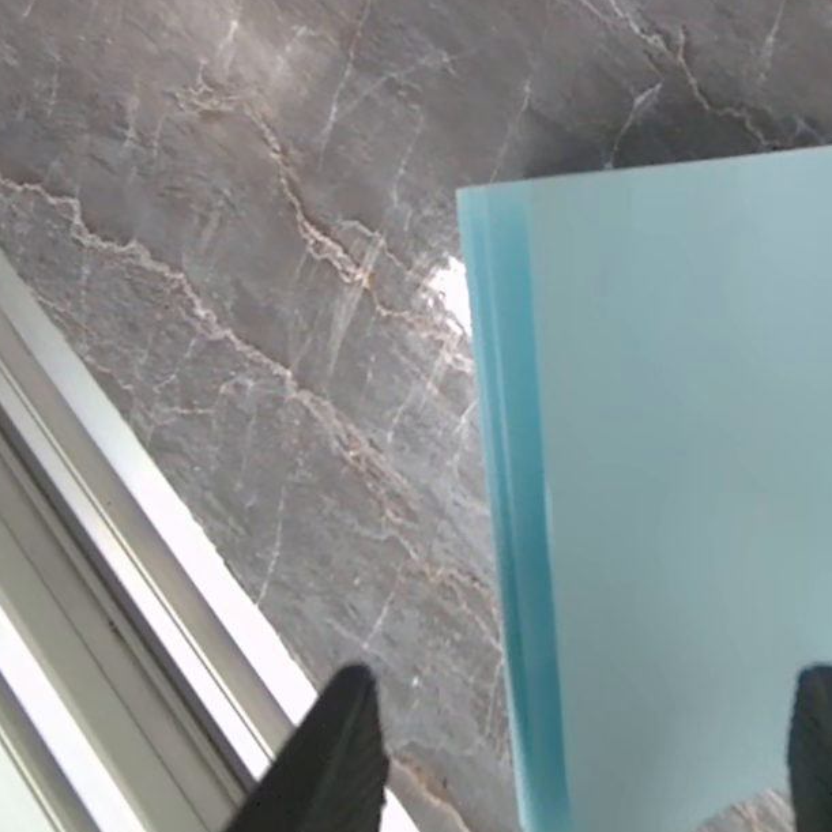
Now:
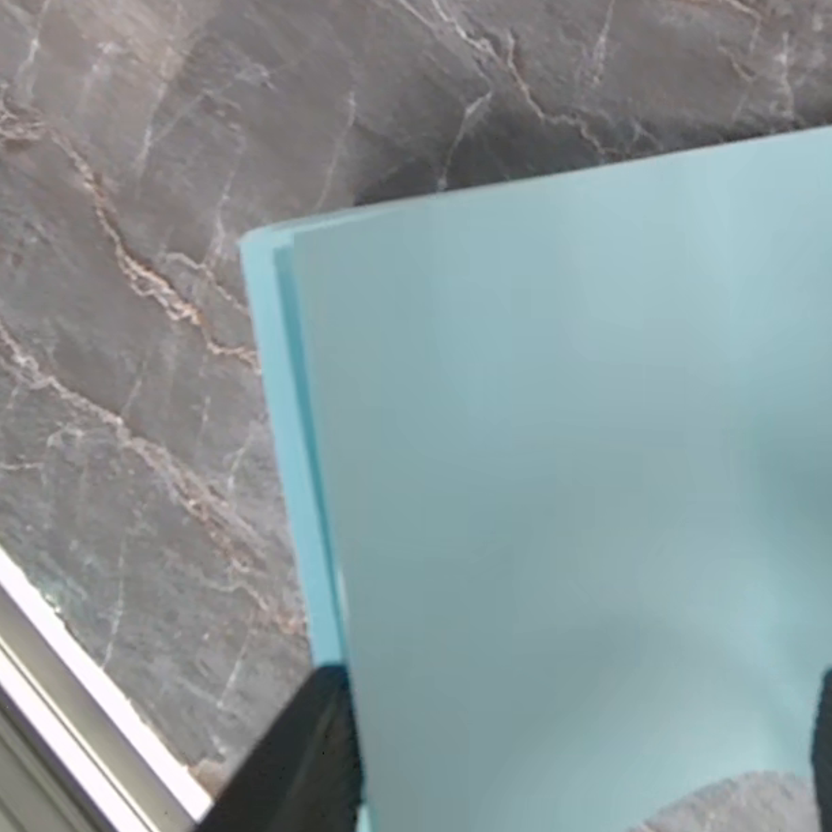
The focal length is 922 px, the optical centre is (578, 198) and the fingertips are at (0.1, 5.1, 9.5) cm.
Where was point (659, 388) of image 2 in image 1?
[818, 364]
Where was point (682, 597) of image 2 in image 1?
out of view
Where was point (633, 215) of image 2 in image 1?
[805, 199]
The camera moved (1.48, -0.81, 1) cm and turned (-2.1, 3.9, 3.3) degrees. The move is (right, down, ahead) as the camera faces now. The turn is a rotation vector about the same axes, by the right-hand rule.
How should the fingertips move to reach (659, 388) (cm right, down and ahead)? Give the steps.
Match in image 1: (818, 364)
Lens distortion: small
Without the rotation = (818, 364) rotated by (2.1, -3.9, -3.3) degrees = (759, 315)
Disparity in x = 759 − 659 = 100 px
Pixels from centre = 759 − 578 = 181 px
Depth = (focal length × move right − pixels from centre × move ahead) / disparity = (922 × 1.48 − 181 × 1) / 100 = (1364.56 − 181) / 100 = 1183.56 / 100 = 11.8 cm
Right of the camera = (x − centre x) × depth / focal length = (659 − 578) × 11.8 / 922 = 1.0 cm
Down from the camera = (y − centre y) × depth / focal length = (388 − 198) × 11.8 / 922 = 2.4 cm
From the fingertips = (right, down, depth) − fingertips = (1.0, 2.4, 11.8) − (0.1, 5.1, 9.5) = (0.9, -2.7, 2.3) cm
Is that point where the fingertips would close? no
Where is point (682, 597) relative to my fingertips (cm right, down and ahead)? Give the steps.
Match in image 1: out of view, so can't triangulate
Depth ≈ 12.1 cm
Right of the camera ≈ 1.4 cm
Down from the camera ≈ 4.9 cm
From the fingertips = (right, down, depth) − fingertips = (1.4, 4.9, 12.1) − (0.1, 5.1, 9.5) = (1.3, -0.2, 2.6) cm
Is that point where the fingertips would close? no
